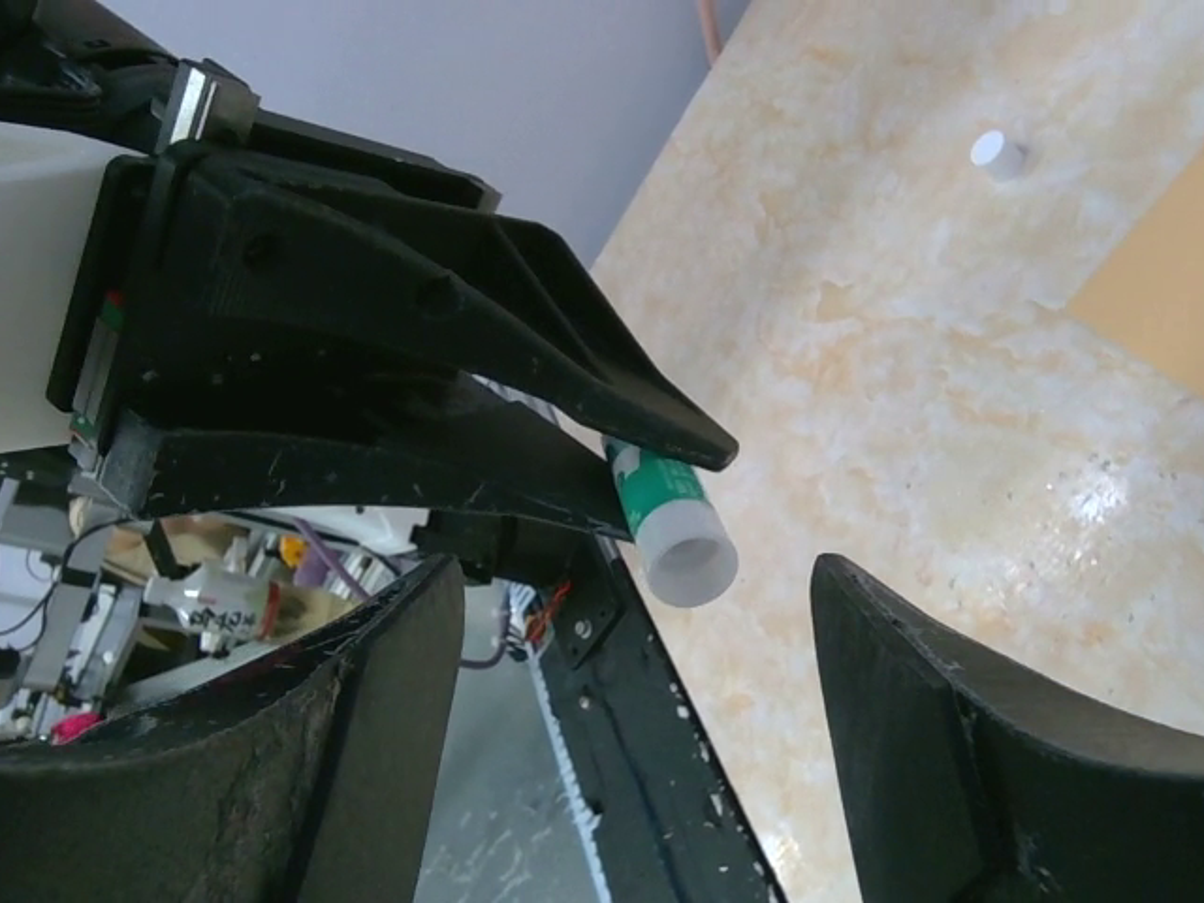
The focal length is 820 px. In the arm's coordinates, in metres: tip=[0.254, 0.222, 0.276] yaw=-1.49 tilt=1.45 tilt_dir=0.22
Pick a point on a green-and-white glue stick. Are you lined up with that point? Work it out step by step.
Green-and-white glue stick: pixel (674, 522)
Going straight down, the gripper lands at: (1181, 745)
Offset right in the picture ≈ -0.006 m
Offset up in the picture ≈ 0.016 m
Picture right, in the arm's axes = (cos(yaw), sin(yaw)) = (cos(-1.49), sin(-1.49)) = (0.081, -0.997)
Picture up, in the arm's axes = (-sin(yaw), cos(yaw)) = (0.997, 0.081)
Move = offset right * picture right + offset up * picture up = -0.006 * (0.081, -0.997) + 0.016 * (0.997, 0.081) = (0.015, 0.007) m
New position = tip + move = (0.254, 0.222) + (0.015, 0.007) = (0.269, 0.229) m
Length of the move = sqrt(0.015^2 + 0.007^2) = 0.017 m
Lined up (within 0.02 m)? 0.017 < 0.02, so yes
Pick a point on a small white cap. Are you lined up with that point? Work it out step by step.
Small white cap: pixel (996, 151)
Going straight down, the gripper lands at: (1181, 745)
Offset right in the picture ≈ 0.007 m, after correcting for the viewing angle (in raw pixels, the point is left of the landing spot)
Offset up in the picture ≈ 0.296 m
Picture right, in the arm's axes = (cos(yaw), sin(yaw)) = (cos(-1.49), sin(-1.49)) = (0.081, -0.997)
Picture up, in the arm's axes = (-sin(yaw), cos(yaw)) = (0.997, 0.081)
Move = offset right * picture right + offset up * picture up = 0.007 * (0.081, -0.997) + 0.296 * (0.997, 0.081) = (0.296, 0.017) m
New position = tip + move = (0.254, 0.222) + (0.296, 0.017) = (0.550, 0.239) m
Length of the move = sqrt(0.296^2 + 0.017^2) = 0.296 m
Lined up (within 0.02 m)? 0.296 >= 0.02, so no
